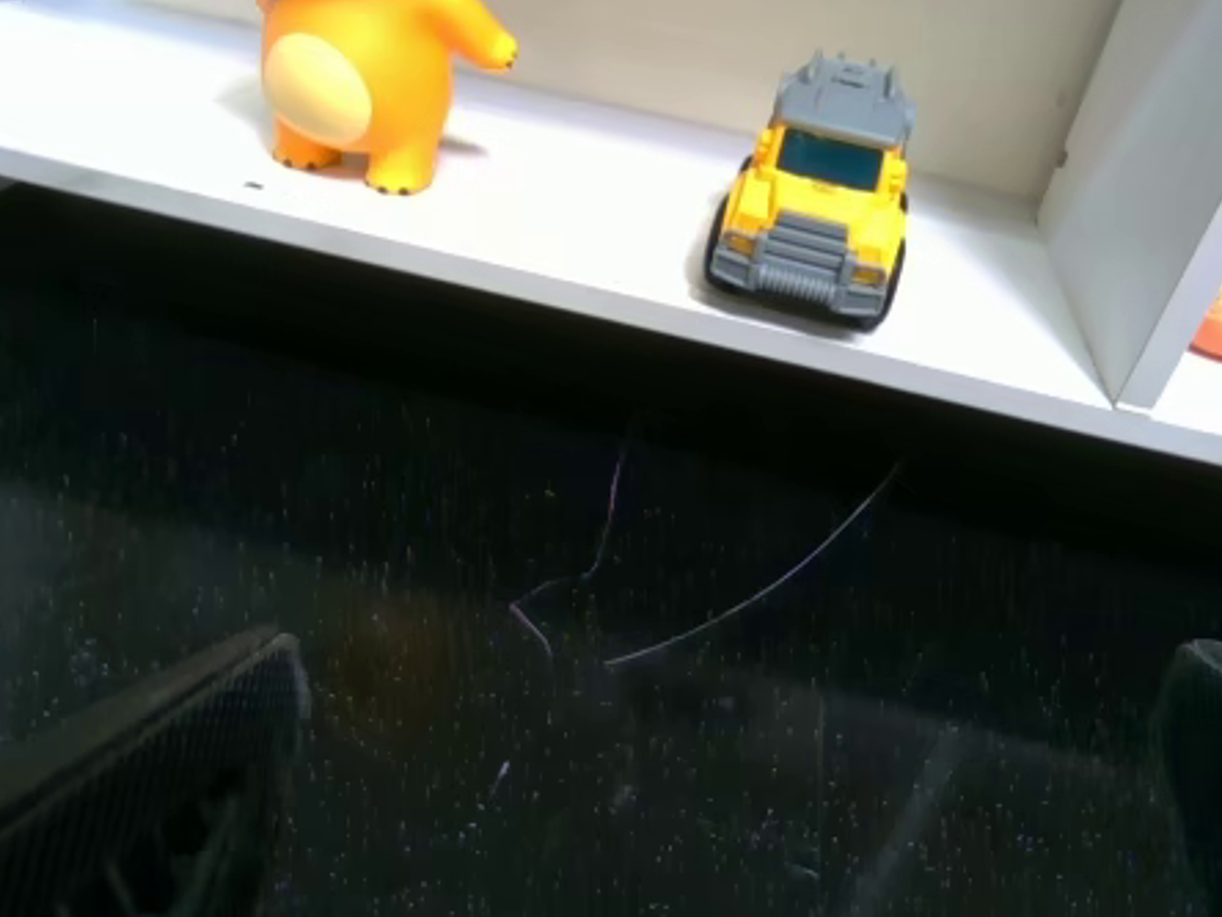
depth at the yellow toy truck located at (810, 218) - 27 centimeters
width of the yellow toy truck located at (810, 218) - 5 centimeters
